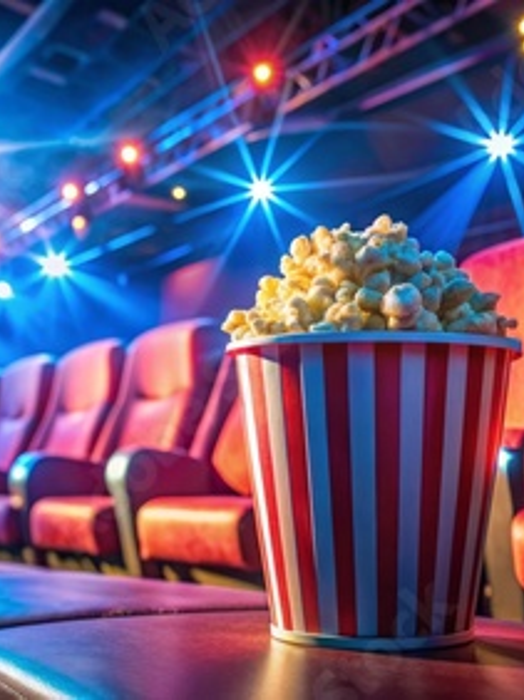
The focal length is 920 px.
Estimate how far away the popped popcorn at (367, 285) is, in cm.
50.0
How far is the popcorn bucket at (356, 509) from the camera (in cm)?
46.3
